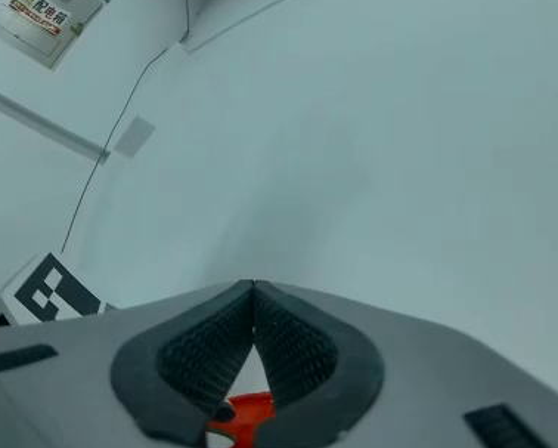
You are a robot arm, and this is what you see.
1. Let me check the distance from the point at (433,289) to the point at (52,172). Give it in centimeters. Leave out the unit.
117.4
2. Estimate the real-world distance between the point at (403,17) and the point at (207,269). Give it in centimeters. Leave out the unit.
77.6
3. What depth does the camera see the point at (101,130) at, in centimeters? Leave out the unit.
70.8
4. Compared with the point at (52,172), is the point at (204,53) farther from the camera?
yep
